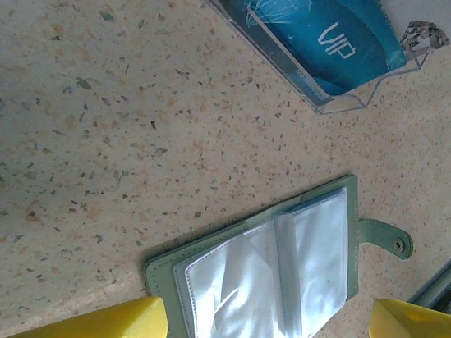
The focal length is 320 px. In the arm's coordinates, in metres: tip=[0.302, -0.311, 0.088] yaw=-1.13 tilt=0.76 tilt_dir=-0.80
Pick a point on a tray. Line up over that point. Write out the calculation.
Tray: pixel (361, 95)
Where the gripper would land: (158, 240)
Error right in the picture ≈ 0.153 m
Error up in the picture ≈ 0.069 m
Picture right, in the arm's axes = (cos(yaw), sin(yaw)) = (cos(-1.13), sin(-1.13)) = (0.427, -0.904)
Picture up, in the arm's axes = (-sin(yaw), cos(yaw)) = (0.904, 0.427)
Move = error right * picture right + error up * picture up = 0.153 * (0.427, -0.904) + 0.069 * (0.904, 0.427) = (0.128, -0.109) m
Target = tip + move = (0.302, -0.311) + (0.128, -0.109) = (0.430, -0.420) m
Distance to move = sqrt(0.128^2 + (-0.109)^2) = 0.168 m
Already lined up (within 0.02 m)? 0.168 >= 0.02, so no
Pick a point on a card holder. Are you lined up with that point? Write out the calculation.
Card holder: pixel (264, 288)
Where the gripper would land: (158, 240)
Error right in the picture ≈ 0.057 m
Error up in the picture ≈ -0.043 m
Picture right, in the arm's axes = (cos(yaw), sin(yaw)) = (cos(-1.13), sin(-1.13)) = (0.427, -0.904)
Picture up, in the arm's axes = (-sin(yaw), cos(yaw)) = (0.904, 0.427)
Move = error right * picture right + error up * picture up = 0.057 * (0.427, -0.904) + (-0.043) * (0.904, 0.427) = (-0.015, -0.070) m
Target = tip + move = (0.302, -0.311) + (-0.015, -0.070) = (0.287, -0.381) m
Distance to move = sqrt((-0.015)^2 + (-0.070)^2) = 0.072 m
Lined up (within 0.02 m)? 0.072 >= 0.02, so no
